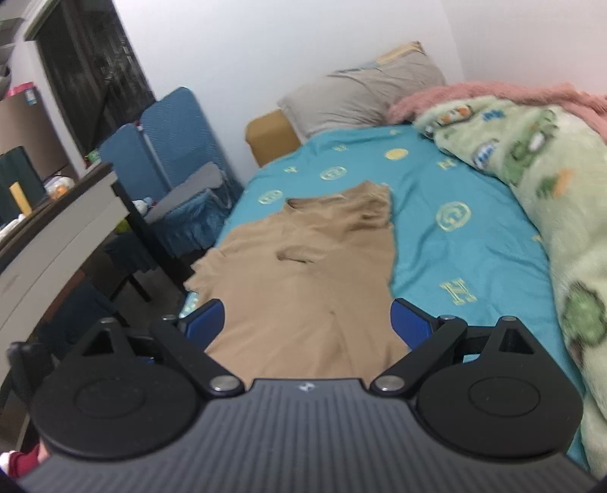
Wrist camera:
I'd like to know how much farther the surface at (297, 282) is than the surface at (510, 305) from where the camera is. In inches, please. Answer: 6.4 in.
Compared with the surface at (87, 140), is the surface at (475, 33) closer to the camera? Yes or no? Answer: Yes.
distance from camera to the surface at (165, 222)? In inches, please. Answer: 44.2 in.
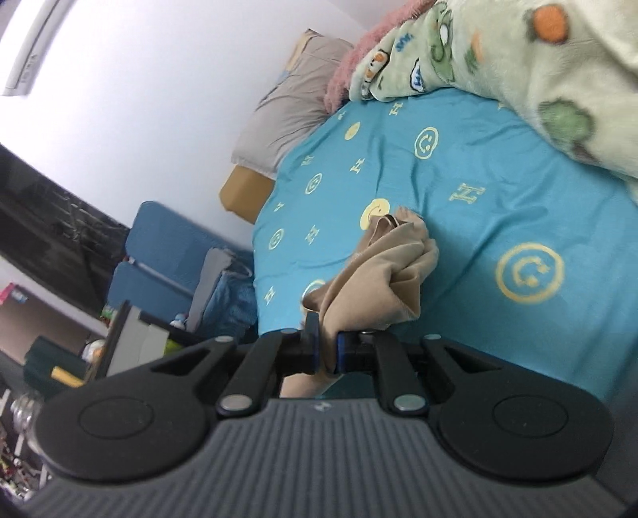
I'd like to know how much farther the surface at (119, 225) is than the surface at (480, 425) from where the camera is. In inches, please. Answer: 52.3 in.
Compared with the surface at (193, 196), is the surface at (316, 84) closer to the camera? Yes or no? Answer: Yes.
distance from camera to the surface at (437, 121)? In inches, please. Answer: 20.0 in.
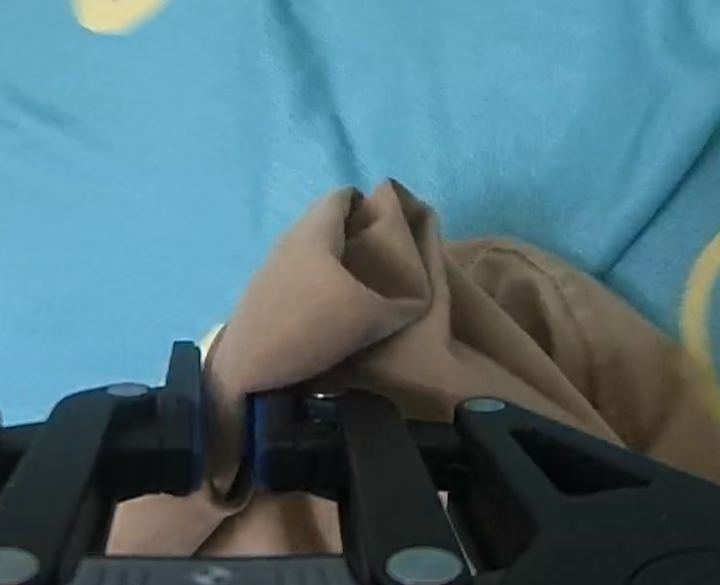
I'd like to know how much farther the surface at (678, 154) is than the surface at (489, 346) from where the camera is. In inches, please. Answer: 1.7 in.
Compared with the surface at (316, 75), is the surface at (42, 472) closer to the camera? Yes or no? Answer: Yes.
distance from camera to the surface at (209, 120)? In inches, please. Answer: 10.3 in.
